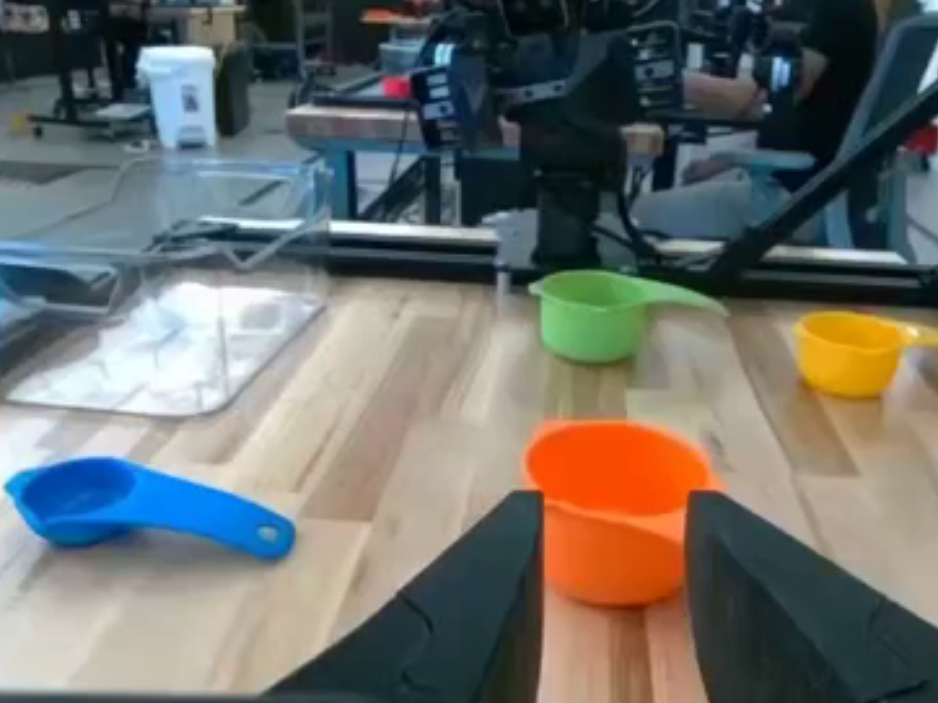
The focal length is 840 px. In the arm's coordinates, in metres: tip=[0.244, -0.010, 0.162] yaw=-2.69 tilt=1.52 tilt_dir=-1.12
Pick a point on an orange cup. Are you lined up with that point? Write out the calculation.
Orange cup: at (615, 473)
Going straight down, the gripper lands: below the picture
Gap right in the picture ~ 0.025 m
Gap up in the picture ~ 0.266 m
Picture right, in the arm's axes = (cos(yaw), sin(yaw)) = (cos(-2.69), sin(-2.69)) = (-0.900, -0.436)
Picture up, in the arm's axes = (-sin(yaw), cos(yaw)) = (0.436, -0.900)
Move = gap right * picture right + gap up * picture up = 0.025 * (-0.900, -0.436) + 0.266 * (0.436, -0.900) = (0.093, -0.250) m
New position = tip + move = (0.244, -0.010) + (0.093, -0.250) = (0.337, -0.260) m
Length of the move = sqrt(0.093**2 + (-0.250)**2) = 0.267 m
Lined up (within 0.02 m)? 0.267 >= 0.02, so no
